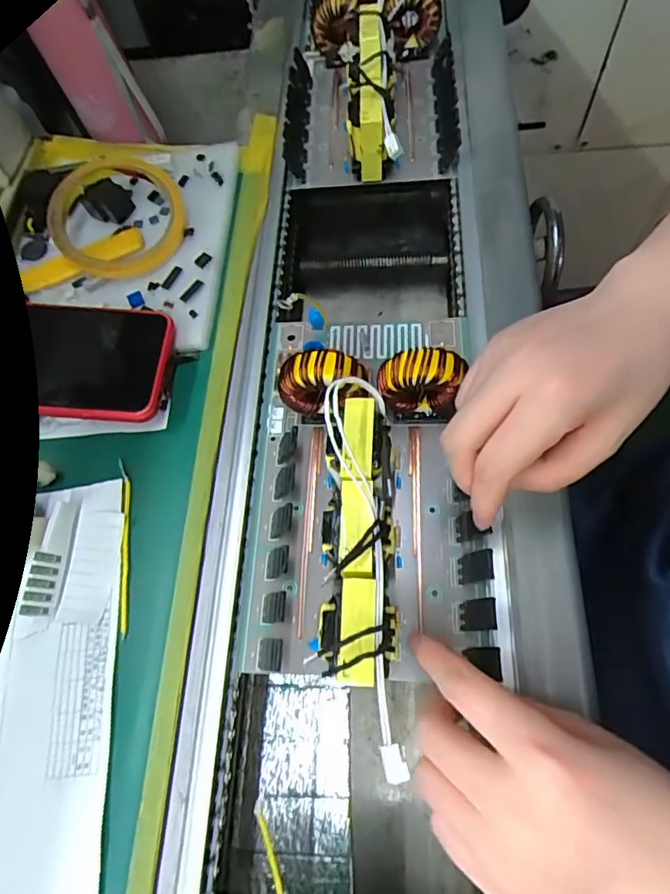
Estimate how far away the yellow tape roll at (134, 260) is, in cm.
36.5
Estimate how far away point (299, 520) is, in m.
0.252
